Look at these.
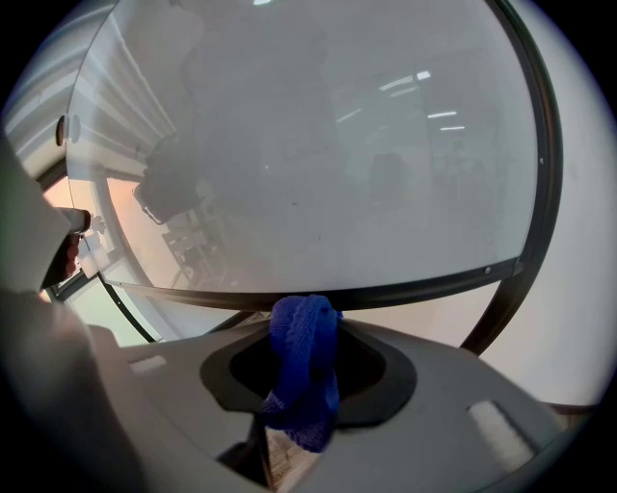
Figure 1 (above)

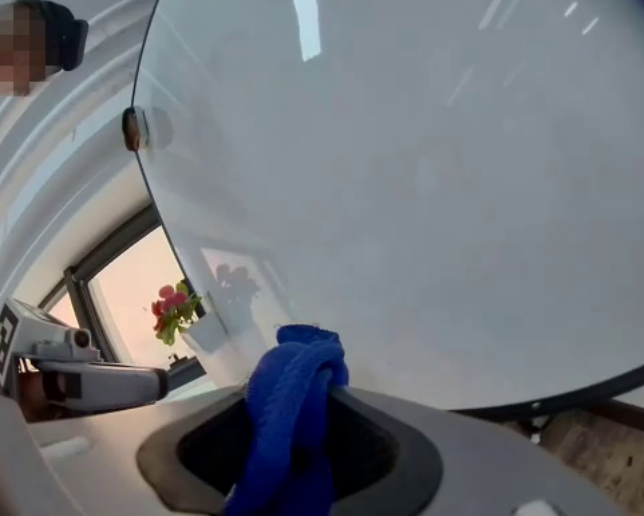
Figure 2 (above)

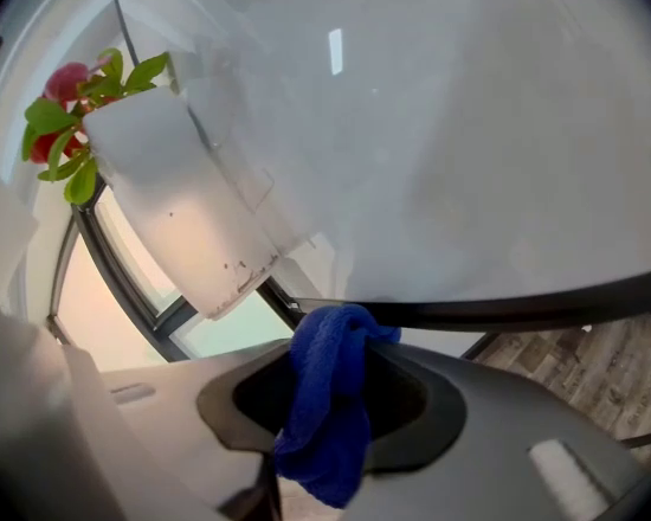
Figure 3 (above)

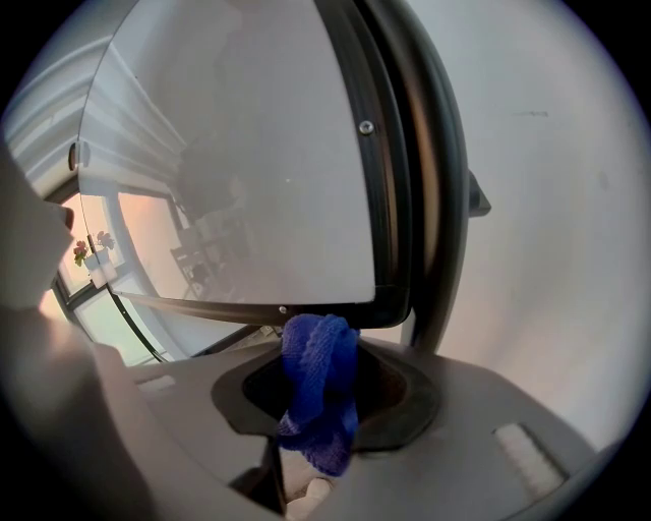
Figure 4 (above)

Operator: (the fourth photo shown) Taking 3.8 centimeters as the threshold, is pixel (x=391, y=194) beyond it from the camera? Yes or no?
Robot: yes
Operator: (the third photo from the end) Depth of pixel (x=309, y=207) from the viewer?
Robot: 17.5 centimeters
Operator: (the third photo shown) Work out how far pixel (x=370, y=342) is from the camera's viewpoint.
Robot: 8.9 centimeters
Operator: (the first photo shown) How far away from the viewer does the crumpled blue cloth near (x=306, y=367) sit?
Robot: 6.6 centimeters
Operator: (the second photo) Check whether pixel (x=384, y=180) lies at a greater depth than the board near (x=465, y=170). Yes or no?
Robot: yes
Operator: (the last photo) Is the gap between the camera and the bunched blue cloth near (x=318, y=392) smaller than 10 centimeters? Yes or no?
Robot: yes
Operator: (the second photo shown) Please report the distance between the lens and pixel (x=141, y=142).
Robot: 33.7 centimeters
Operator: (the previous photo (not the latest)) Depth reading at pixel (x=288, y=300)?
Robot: 18.7 centimeters
